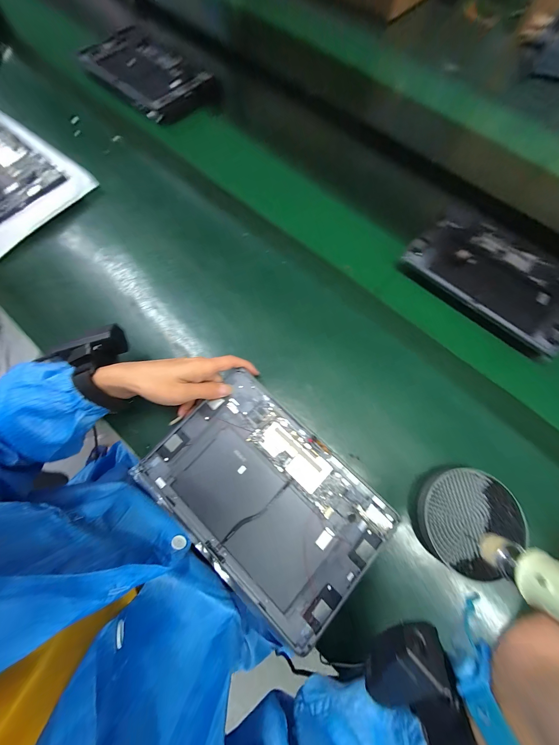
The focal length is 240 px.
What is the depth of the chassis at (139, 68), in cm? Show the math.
Endpoints: (90, 46), (193, 112)
Actual span ≈ 25.7 cm
Apparent span = √((193 - 90)² + (112 - 46)²) = 122 px
Distance = focal length × actual span / apparent span = 240 × 25.7 / 122 = 50.6 cm
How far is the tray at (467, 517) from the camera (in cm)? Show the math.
Endpoints: (411, 524), (527, 524)
Actual span ≈ 13.8 cm
Apparent span = 527 - 411 = 116 px
Distance = focal length × actual span / apparent span = 240 × 13.8 / 116 = 28.6 cm
